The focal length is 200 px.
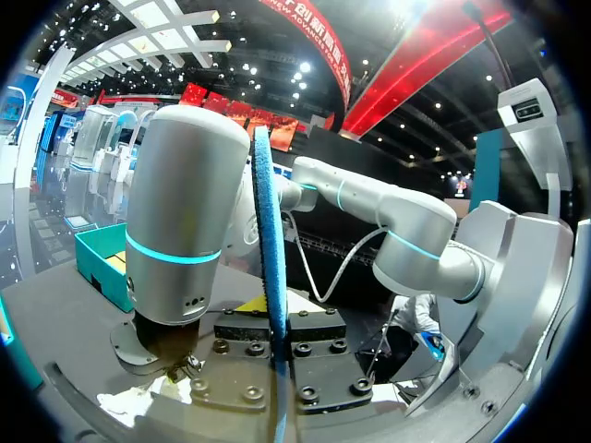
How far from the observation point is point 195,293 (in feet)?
0.505

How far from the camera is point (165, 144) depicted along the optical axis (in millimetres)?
110

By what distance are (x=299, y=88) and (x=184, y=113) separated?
648.3 centimetres

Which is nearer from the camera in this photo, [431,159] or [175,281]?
[175,281]

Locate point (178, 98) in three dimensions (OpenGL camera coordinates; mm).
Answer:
(-4167, 4669, -5568)

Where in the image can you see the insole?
[267, 211]

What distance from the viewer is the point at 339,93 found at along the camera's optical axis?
470.6 cm

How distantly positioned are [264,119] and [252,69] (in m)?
1.903

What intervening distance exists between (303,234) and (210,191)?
239.8 cm

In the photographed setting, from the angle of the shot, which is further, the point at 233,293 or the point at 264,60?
the point at 264,60

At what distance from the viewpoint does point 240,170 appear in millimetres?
155

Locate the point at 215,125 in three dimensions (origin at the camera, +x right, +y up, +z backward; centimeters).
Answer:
(-5.2, 6.8, -12.3)

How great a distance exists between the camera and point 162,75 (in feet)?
16.097

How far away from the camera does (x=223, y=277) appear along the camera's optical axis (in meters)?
0.880

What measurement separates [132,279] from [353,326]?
7.850 feet

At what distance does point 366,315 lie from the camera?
229.1 centimetres

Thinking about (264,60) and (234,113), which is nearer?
(264,60)

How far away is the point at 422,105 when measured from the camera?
12.392 ft
